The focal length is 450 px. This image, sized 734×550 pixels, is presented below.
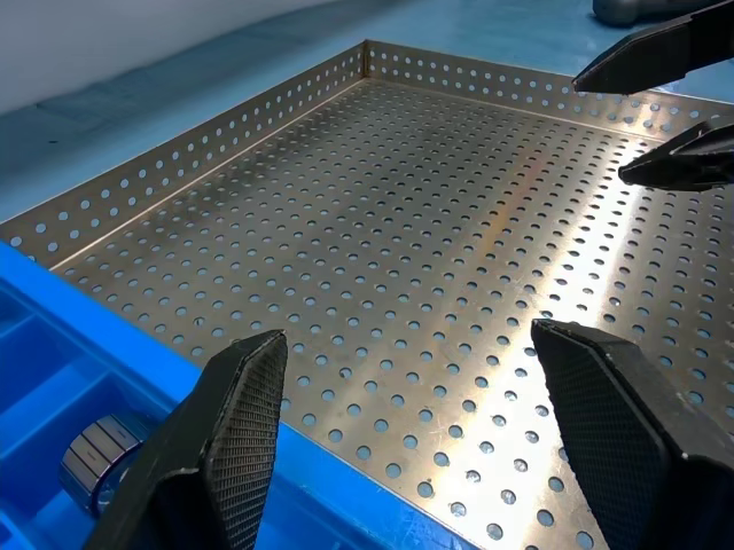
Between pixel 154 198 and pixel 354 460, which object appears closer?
pixel 354 460

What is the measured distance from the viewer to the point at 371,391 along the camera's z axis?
0.736ft

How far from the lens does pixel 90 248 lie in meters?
0.311

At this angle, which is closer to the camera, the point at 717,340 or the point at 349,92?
the point at 717,340

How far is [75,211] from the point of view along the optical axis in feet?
0.984

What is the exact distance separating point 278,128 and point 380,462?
1.126 feet

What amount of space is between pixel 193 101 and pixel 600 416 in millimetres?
519

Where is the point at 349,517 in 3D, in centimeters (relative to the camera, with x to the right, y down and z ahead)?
(-0.5, 6.5, 12.2)

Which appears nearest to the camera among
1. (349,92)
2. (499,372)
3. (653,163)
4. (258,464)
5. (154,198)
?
(258,464)

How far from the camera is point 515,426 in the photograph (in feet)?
0.682

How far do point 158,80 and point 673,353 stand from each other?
0.572 meters

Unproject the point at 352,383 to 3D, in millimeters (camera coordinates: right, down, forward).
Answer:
(-7, 52, 226)

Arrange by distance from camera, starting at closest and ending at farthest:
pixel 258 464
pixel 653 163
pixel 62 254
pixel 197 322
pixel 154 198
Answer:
1. pixel 258 464
2. pixel 653 163
3. pixel 197 322
4. pixel 62 254
5. pixel 154 198

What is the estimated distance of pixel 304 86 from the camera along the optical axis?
45.0cm

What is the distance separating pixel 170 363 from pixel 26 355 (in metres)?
0.093

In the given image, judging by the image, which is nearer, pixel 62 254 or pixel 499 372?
pixel 499 372

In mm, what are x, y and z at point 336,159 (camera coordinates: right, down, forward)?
(-26, -105, 389)

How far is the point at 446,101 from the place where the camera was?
0.471 m

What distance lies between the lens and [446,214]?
1.083ft

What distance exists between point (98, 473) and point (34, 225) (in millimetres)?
202

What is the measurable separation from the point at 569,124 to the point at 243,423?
0.450 m

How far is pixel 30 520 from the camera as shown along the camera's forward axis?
0.528 ft

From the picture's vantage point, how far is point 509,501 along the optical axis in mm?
185
